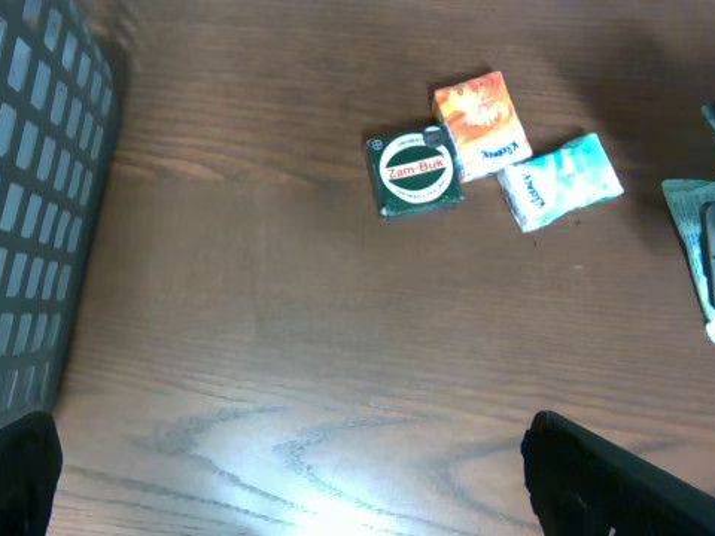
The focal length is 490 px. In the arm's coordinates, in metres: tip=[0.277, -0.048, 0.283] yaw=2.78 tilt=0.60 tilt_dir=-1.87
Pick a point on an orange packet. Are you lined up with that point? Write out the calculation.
Orange packet: pixel (472, 104)
Where the gripper would land if lowered vertically: (301, 365)
Offset right in the picture: about 0.132 m
Offset up in the picture: about 0.201 m
Picture right, in the arm's axes = (cos(yaw), sin(yaw)) = (cos(2.78), sin(2.78)) = (-0.935, 0.354)
Picture up, in the arm's axes = (-sin(yaw), cos(yaw)) = (-0.354, -0.935)
Move = offset right * picture right + offset up * picture up = 0.132 * (-0.935, 0.354) + 0.201 * (-0.354, -0.935) = (-0.195, -0.141) m
New position = tip + move = (0.277, -0.048) + (-0.195, -0.141) = (0.082, -0.189) m
Length of the move = sqrt((-0.195)^2 + (-0.141)^2) = 0.241 m
Lined up (within 0.02 m)? 0.241 >= 0.02, so no
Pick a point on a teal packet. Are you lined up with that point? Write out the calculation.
Teal packet: pixel (562, 180)
Where the gripper would land if lowered vertically: (301, 365)
Offset right in the picture: about 0.192 m
Offset up in the picture: about 0.137 m
Picture right, in the arm's axes = (cos(yaw), sin(yaw)) = (cos(2.78), sin(2.78)) = (-0.935, 0.354)
Picture up, in the arm's axes = (-sin(yaw), cos(yaw)) = (-0.354, -0.935)
Move = offset right * picture right + offset up * picture up = 0.192 * (-0.935, 0.354) + 0.137 * (-0.354, -0.935) = (-0.228, -0.060) m
New position = tip + move = (0.277, -0.048) + (-0.228, -0.060) = (0.049, -0.108) m
Length of the move = sqrt((-0.228)^2 + (-0.060)^2) = 0.236 m
Lined up (within 0.02 m)? 0.236 >= 0.02, so no
